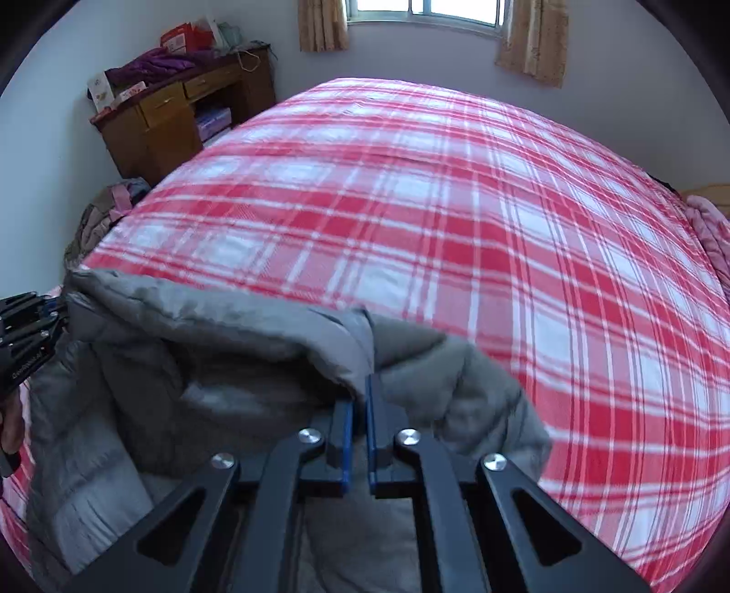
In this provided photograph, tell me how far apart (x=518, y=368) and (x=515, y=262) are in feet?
0.407

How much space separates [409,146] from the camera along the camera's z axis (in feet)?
1.375

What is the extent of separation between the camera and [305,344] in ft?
0.369

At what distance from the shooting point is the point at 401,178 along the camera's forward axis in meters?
0.357

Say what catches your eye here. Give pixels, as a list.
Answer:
- jacket (219, 346)

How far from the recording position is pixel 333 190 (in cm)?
34.5

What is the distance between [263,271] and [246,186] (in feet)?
0.605

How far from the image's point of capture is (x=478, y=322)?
0.753 ft

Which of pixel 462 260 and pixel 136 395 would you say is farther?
pixel 462 260

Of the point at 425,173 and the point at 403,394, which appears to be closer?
the point at 403,394

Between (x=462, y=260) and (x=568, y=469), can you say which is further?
(x=462, y=260)

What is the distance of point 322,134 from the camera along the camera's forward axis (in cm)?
46.0

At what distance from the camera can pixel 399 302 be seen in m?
0.248

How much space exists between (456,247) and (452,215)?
57mm

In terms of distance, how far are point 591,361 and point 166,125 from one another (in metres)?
1.702

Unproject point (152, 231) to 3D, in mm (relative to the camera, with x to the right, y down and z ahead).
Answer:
(-309, -118, 331)

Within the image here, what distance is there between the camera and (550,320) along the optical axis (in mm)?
225

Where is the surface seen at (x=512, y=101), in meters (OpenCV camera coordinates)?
(0.906, -1.208, 1.103)
